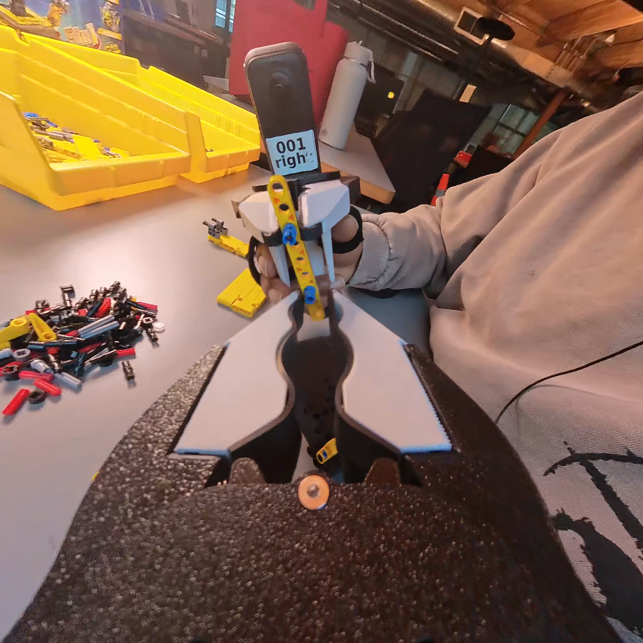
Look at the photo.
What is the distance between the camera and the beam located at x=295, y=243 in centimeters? about 11.8 cm
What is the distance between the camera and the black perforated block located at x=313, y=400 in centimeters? about 20.4 cm
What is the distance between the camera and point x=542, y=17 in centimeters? about 435.0 cm
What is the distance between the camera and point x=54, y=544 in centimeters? about 12.8 cm
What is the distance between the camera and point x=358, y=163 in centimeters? about 80.9 cm
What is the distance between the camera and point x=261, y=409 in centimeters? about 7.3 cm
